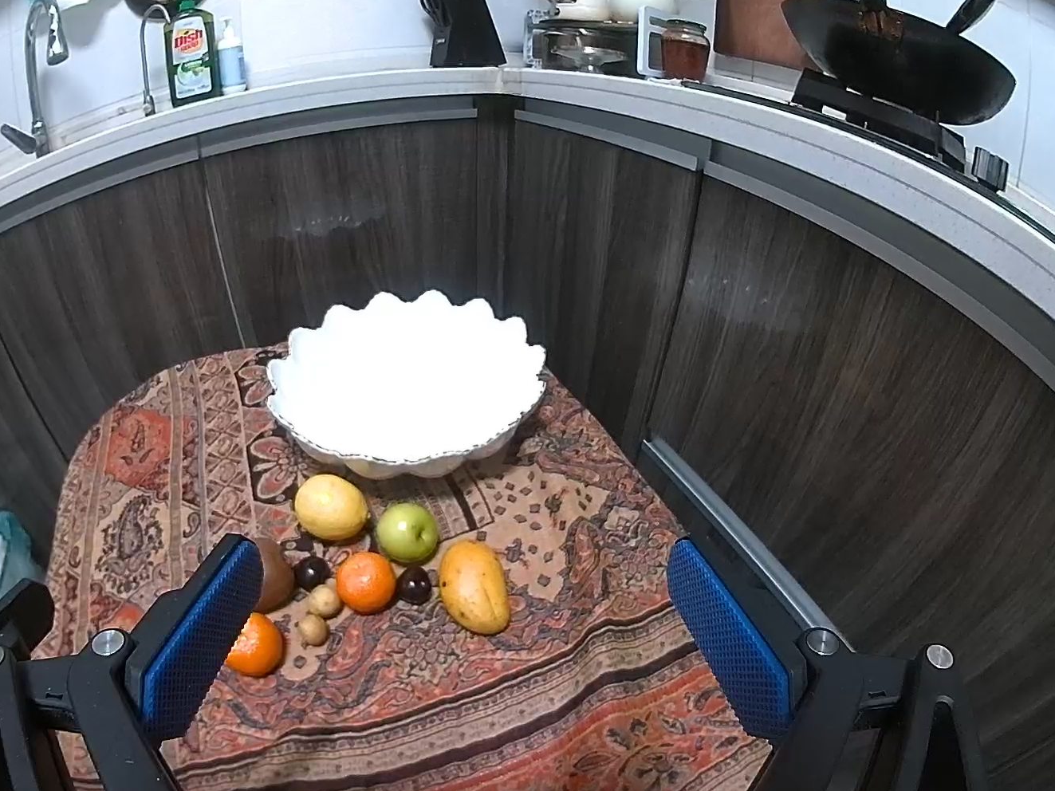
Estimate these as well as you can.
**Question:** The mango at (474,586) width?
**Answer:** Approximately 5 centimeters

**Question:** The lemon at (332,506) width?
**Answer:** Approximately 7 centimeters

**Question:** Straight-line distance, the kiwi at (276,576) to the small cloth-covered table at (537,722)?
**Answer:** Approximately 22 centimeters

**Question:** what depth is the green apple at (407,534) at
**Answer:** Approximately 37 centimeters

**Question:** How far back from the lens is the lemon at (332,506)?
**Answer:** Approximately 38 centimeters

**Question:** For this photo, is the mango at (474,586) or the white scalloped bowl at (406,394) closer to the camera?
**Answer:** The mango

